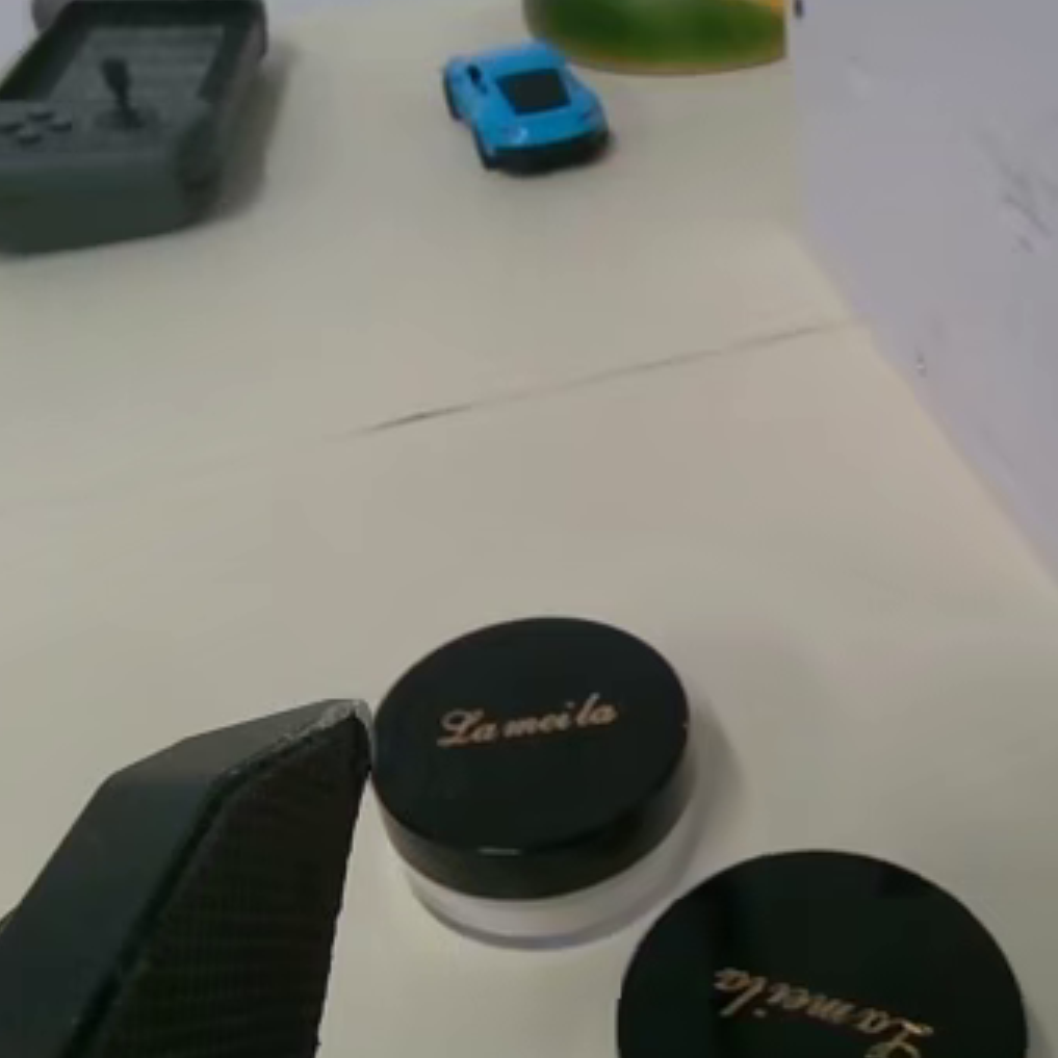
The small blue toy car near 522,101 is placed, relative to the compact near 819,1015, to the left in this shot.
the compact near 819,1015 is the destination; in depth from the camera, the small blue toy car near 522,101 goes closer
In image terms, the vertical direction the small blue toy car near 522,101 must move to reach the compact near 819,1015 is down.
